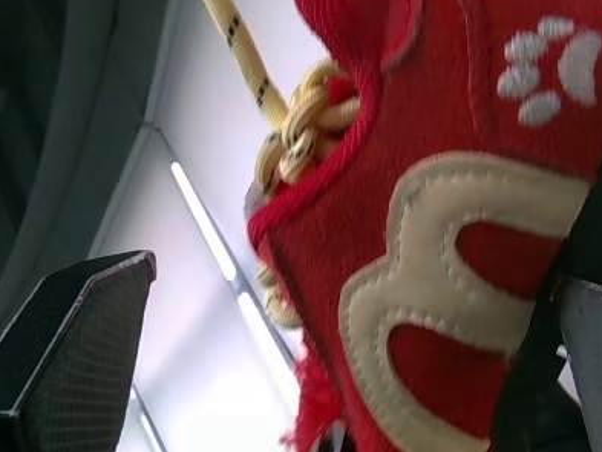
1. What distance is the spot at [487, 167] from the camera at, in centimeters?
Approximately 9.6 cm.
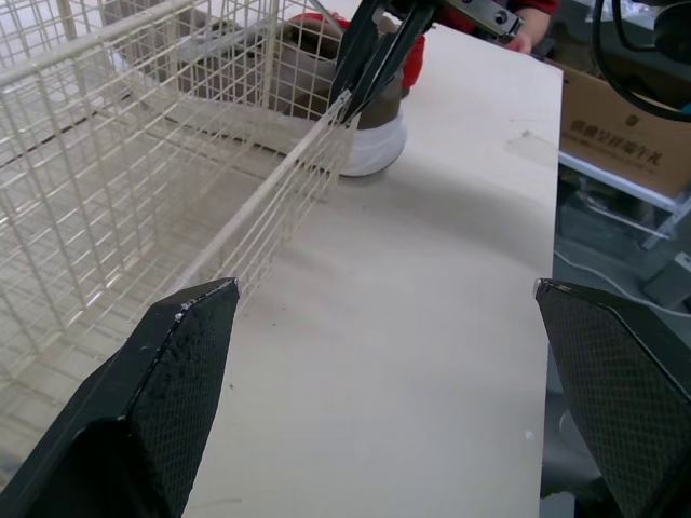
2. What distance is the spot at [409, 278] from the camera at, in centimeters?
Approximately 28.3 cm.
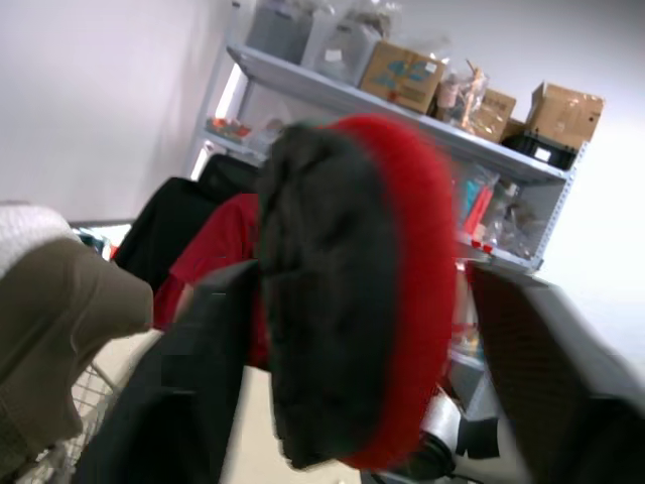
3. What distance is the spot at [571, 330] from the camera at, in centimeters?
Approximately 6.7 cm.
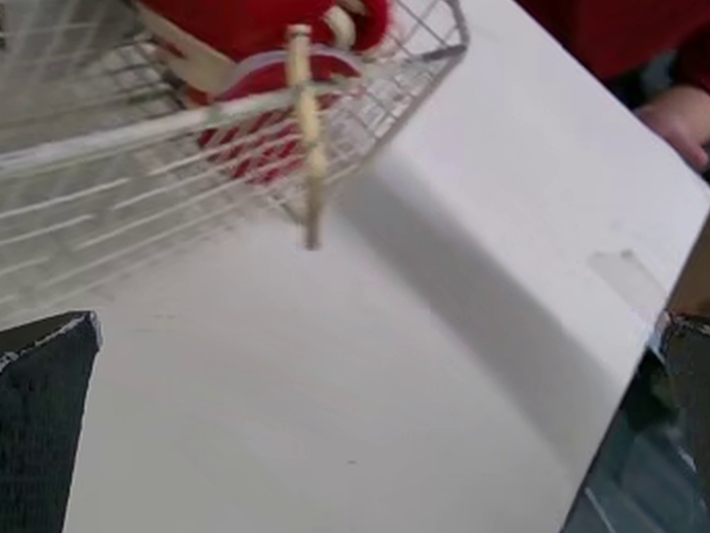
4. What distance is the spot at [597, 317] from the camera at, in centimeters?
Approximately 46.5 cm.
